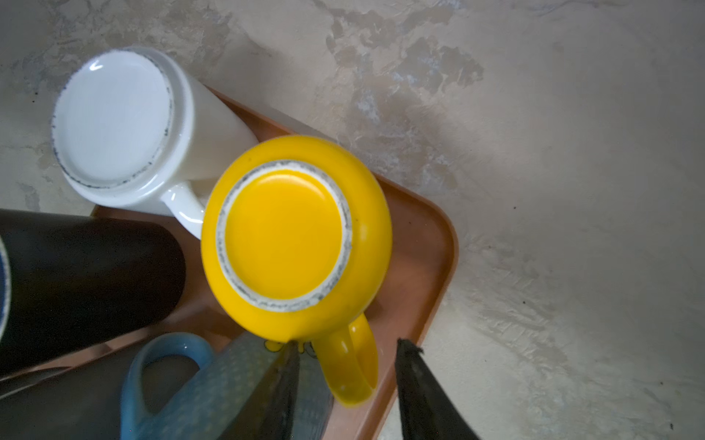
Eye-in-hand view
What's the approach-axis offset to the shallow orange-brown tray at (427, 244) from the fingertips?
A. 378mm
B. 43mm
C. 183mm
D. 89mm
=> D. 89mm
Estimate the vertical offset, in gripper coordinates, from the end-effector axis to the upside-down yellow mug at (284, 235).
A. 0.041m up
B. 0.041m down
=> A. 0.041m up
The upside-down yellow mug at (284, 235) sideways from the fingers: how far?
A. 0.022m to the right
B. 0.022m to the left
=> B. 0.022m to the left
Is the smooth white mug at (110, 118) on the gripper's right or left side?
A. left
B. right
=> A. left
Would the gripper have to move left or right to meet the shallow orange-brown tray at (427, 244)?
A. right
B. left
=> A. right
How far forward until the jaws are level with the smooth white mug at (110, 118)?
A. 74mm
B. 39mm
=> A. 74mm
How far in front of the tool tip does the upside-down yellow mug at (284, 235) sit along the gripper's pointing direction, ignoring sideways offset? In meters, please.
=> 0.017m
